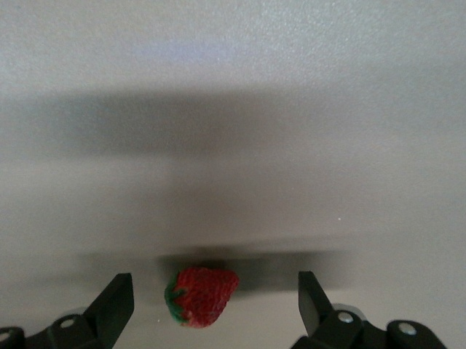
Compared to 2 inches, is the strawberry at (198, 294) wider?
Answer: no
distance camera the strawberry at (198, 294)
Answer: 5.8 inches
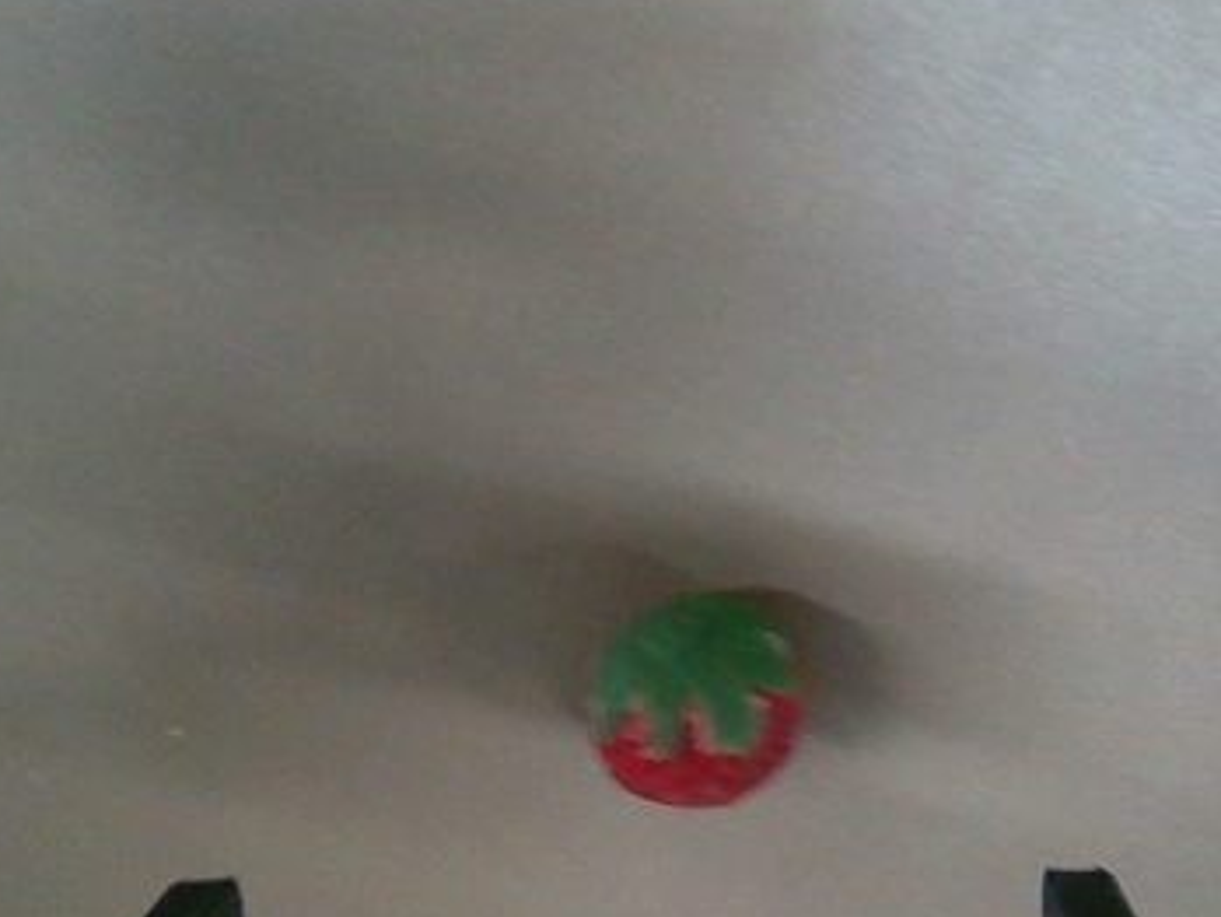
Compared to 0.5 inches, is the small red strawberry at (701, 705) wider?
Answer: yes
distance camera the small red strawberry at (701, 705)
Answer: 7.4 inches
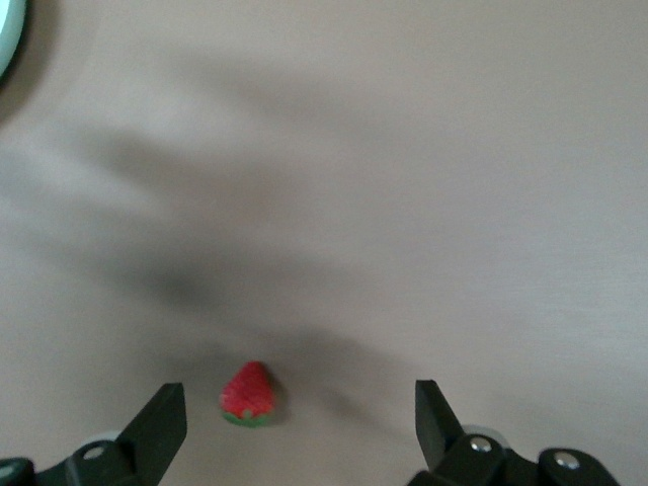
distance camera the small red strawberry at (246, 397)
Answer: 9.1 inches
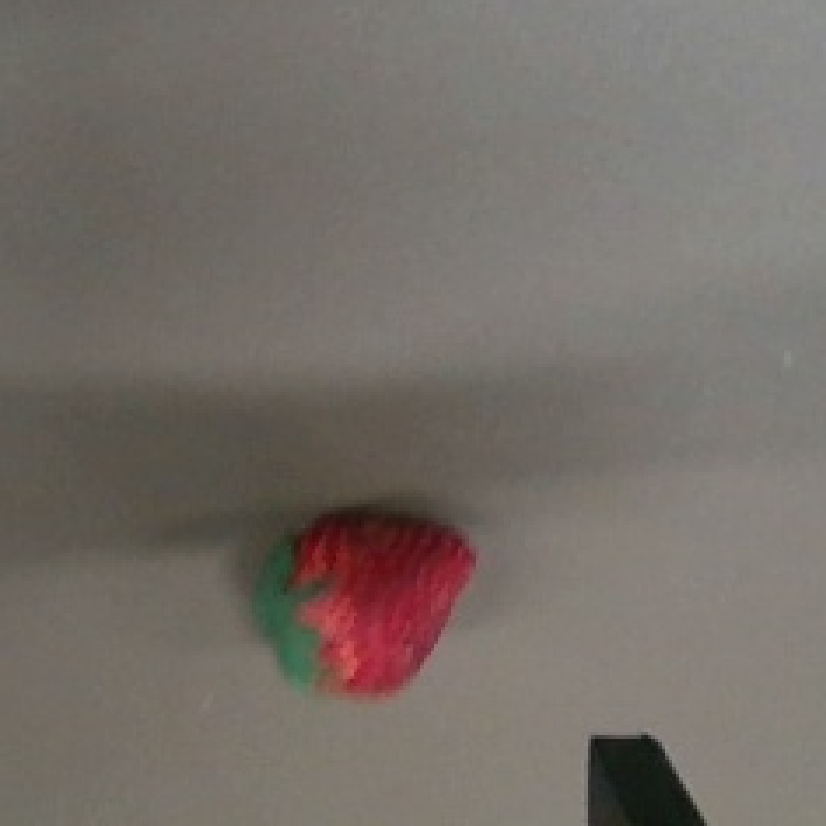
distance camera the small red strawberry at (355, 600)
Answer: 9.3 inches
